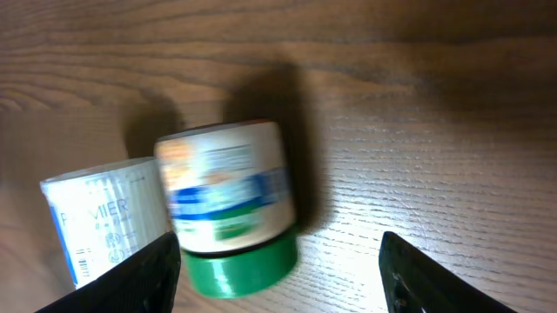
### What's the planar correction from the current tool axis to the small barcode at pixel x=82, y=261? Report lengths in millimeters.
Move 127 millimeters left and 68 millimeters down.

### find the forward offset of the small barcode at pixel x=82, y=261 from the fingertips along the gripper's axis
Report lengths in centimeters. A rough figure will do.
Looks like 7 centimeters.

